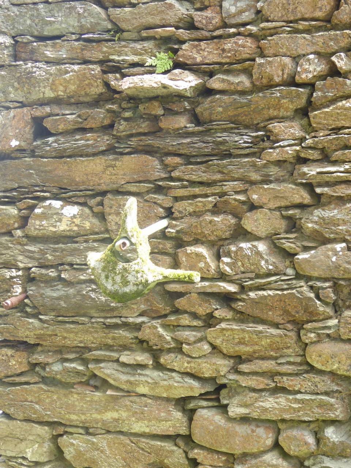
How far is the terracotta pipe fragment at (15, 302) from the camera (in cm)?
406.2
